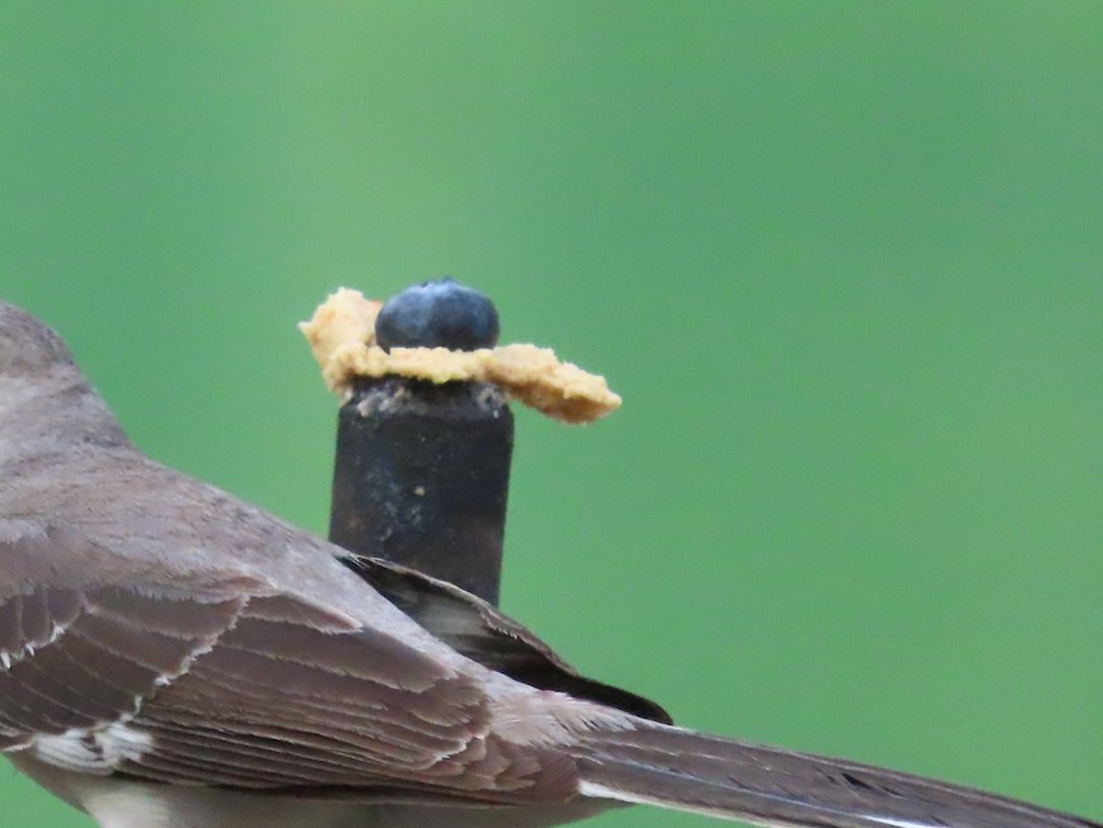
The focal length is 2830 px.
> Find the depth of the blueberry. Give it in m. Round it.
0.38 meters
